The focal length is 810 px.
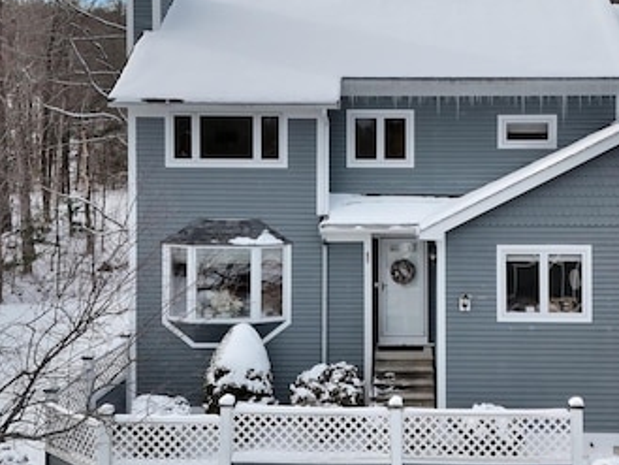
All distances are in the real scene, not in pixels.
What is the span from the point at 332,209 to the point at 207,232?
2.27 metres

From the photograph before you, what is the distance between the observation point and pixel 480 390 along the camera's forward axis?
41.6ft

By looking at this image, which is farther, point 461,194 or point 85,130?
point 85,130

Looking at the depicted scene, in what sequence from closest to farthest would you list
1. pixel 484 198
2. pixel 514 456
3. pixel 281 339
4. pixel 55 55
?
pixel 514 456 → pixel 484 198 → pixel 281 339 → pixel 55 55

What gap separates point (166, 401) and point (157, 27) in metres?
7.45

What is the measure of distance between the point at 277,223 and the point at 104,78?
16817mm

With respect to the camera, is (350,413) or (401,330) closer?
(350,413)

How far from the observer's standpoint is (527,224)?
1268 centimetres

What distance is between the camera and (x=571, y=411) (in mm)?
9180

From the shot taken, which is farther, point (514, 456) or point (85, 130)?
point (85, 130)

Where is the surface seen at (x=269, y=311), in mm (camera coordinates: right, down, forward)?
(-688, 1432, 14886)

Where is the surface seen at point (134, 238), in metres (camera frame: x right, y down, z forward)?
(-3.11, 0.11, 15.18)

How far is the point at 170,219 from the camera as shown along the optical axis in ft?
50.1

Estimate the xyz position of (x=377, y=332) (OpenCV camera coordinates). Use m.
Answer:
(1.30, 1.90, 15.39)

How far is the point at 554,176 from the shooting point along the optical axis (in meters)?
12.4

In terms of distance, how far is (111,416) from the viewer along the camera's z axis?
9.68m

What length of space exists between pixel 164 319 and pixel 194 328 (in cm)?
59

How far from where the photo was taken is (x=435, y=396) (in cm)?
1386

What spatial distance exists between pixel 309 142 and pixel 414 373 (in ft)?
15.1

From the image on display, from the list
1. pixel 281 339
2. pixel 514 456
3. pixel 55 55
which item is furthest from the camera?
pixel 55 55

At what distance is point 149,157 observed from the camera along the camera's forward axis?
1523 cm

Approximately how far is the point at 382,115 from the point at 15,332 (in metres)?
9.17

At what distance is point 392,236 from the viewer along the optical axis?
1472 centimetres
